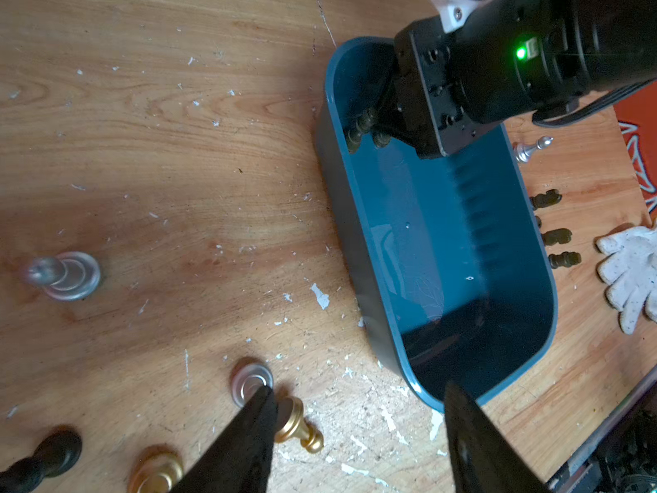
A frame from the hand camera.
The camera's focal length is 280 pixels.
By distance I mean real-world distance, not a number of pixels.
The Euclidean distance from the spot at pixel (535, 108) to the spot at pixel (214, 376) measures 9.2 in.
The distance from the spot at pixel (651, 275) to the spot at pixel (440, 432) is 17.9 in.
The distance between the lens and the spot at pixel (440, 432) is 9.2 in.
